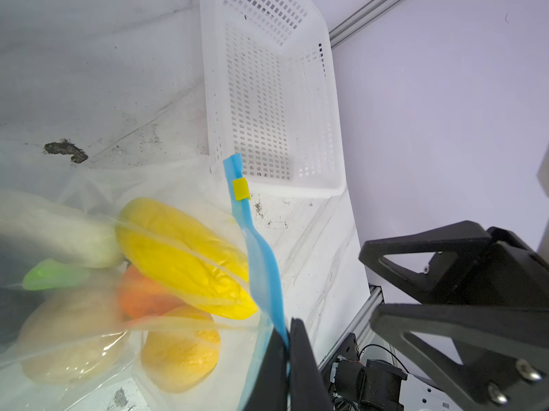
distance camera to the spot at pixel column 282, row 389	6.3 centimetres.
spatial distance the spot at pixel column 265, row 49 to the spot at pixel column 259, row 94	10.5 centimetres.
depth to the spot at pixel column 259, row 94	44.5 centimetres.
depth to the spot at pixel column 259, row 97	44.4 centimetres.
additional distance the spot at pixel column 415, row 176 beyond the spot at pixel column 123, row 49	29.6 centimetres.
estimated depth of the spot at pixel column 483, row 245	13.9 centimetres.
